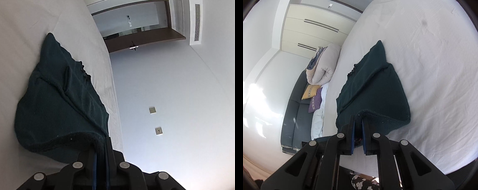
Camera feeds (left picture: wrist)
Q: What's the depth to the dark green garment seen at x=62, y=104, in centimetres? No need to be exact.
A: Around 31 centimetres.
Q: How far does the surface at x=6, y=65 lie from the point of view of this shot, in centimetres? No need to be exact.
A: Around 15 centimetres.
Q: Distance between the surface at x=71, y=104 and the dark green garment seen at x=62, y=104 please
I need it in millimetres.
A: Around 42 millimetres.
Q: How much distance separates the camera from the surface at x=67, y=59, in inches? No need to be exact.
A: Around 15 inches.
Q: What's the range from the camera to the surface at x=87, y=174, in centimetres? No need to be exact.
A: Around 7 centimetres.
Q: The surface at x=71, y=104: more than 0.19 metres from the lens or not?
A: Yes.
